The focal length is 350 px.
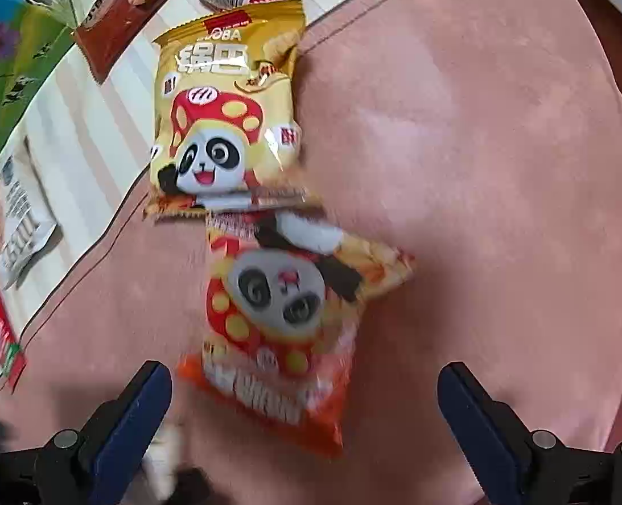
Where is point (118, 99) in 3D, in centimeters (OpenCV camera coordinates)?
(-10.7, -8.7, 16.2)

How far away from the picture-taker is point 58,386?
189 millimetres

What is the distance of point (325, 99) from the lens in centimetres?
14.7

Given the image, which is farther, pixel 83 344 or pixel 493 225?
pixel 83 344

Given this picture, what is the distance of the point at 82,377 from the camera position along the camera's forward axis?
0.183m

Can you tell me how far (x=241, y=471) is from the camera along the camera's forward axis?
0.520 ft

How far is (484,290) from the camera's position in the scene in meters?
0.134

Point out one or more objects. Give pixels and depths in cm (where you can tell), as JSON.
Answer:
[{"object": "orange panda snack bag", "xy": [289, 325]}, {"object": "white pouch", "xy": [21, 228], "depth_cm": 19.1}, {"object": "red-green packet", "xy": [1, 331]}, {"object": "yellow panda bag", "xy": [226, 109], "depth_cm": 14.5}, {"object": "brown biscuit pack", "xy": [130, 1], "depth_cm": 15.8}]

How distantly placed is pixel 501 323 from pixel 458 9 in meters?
0.151

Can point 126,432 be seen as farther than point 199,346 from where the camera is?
No

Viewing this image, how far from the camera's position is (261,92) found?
0.470ft

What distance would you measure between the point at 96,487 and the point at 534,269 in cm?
16.7

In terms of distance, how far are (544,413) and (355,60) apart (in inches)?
7.32

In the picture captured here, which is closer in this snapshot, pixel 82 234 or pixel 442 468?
pixel 442 468

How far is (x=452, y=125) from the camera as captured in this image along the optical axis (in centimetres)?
13.6

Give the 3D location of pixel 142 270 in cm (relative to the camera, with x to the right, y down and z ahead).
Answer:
(-8.5, 0.9, 16.4)

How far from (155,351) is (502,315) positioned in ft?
0.552

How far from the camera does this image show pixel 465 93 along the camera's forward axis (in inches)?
5.31
